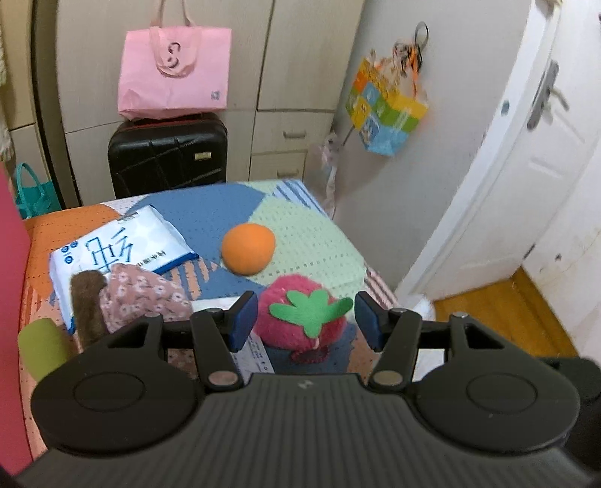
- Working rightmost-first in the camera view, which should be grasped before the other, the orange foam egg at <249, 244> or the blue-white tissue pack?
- The orange foam egg
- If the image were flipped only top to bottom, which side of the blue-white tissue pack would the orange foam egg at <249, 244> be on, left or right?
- Right
